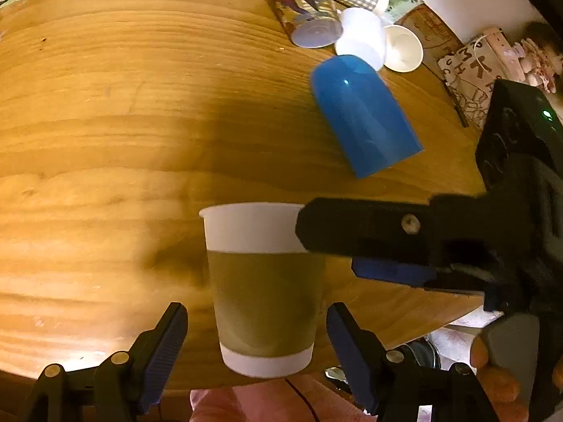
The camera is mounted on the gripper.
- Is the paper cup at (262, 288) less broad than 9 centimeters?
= Yep
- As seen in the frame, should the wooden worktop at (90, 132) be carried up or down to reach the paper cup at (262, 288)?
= down
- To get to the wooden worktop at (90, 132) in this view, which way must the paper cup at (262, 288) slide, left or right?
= left
